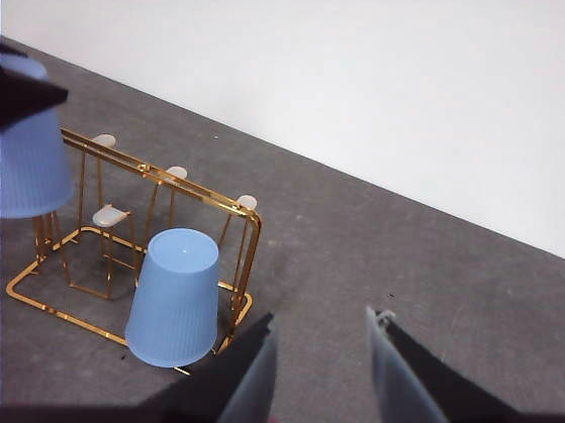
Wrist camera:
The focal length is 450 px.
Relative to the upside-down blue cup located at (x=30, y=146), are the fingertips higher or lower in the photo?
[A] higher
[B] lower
B
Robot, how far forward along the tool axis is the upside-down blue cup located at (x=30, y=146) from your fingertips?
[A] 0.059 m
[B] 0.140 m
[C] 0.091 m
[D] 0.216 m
B
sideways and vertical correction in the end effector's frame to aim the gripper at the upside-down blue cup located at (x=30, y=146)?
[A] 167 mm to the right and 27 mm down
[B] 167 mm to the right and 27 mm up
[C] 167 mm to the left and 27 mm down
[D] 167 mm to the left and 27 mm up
D
